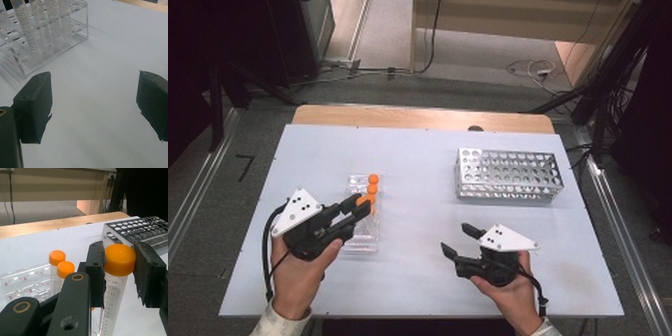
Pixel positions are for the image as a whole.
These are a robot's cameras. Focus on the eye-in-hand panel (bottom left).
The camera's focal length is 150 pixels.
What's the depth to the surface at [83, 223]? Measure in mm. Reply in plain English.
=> Seen from the camera, the surface at [83, 223] lies at a depth of 600 millimetres.
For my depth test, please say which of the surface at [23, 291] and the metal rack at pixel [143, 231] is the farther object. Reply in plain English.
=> In terms of distance to the camera, between the surface at [23, 291] and the metal rack at pixel [143, 231] the larger belongs to the metal rack at pixel [143, 231].
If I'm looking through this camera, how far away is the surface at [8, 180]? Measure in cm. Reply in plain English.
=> The surface at [8, 180] is at a depth of 133.7 centimetres.
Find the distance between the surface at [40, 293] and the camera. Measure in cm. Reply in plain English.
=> The depth of the surface at [40, 293] is 21.4 centimetres.
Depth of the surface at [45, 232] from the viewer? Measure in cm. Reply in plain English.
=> Along the camera's viewing axis, the surface at [45, 232] is 47.0 centimetres out.
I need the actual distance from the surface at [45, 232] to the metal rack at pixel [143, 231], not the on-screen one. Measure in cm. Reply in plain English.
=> A straight line from the surface at [45, 232] to the metal rack at pixel [143, 231] would be 28.4 centimetres long.
